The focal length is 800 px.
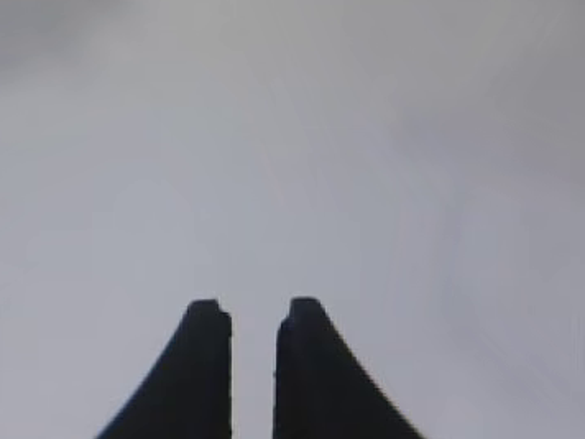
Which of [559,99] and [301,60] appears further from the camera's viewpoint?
[559,99]

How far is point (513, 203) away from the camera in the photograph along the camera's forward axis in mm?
423

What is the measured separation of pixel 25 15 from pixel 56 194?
0.077 metres

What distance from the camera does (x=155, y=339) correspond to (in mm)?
354

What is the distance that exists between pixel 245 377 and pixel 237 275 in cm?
4.6

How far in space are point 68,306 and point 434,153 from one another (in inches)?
7.53

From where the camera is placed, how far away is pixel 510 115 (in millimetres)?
422

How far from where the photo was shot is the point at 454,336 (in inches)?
16.18

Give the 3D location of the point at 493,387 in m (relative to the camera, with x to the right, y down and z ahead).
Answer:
(0.101, 0.083, 0.420)

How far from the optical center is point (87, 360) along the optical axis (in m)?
0.344

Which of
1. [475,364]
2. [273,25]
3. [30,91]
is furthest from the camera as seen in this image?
[475,364]

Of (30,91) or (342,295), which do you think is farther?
(342,295)

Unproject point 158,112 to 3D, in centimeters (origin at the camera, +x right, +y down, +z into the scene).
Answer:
(-5.9, -4.7, 35.2)

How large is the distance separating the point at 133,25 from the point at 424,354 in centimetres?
21.0

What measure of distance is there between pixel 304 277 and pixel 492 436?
0.425 ft

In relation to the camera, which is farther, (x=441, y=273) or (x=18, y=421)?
(x=441, y=273)

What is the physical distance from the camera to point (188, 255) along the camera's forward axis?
359 millimetres

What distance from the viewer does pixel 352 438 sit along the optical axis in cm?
8.3

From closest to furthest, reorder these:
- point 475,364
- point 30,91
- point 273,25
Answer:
point 30,91
point 273,25
point 475,364

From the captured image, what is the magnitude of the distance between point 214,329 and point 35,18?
0.871ft

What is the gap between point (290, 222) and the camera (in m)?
0.377

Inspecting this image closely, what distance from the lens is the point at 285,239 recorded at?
0.376m

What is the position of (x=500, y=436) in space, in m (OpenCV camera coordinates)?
(0.104, 0.108, 0.421)
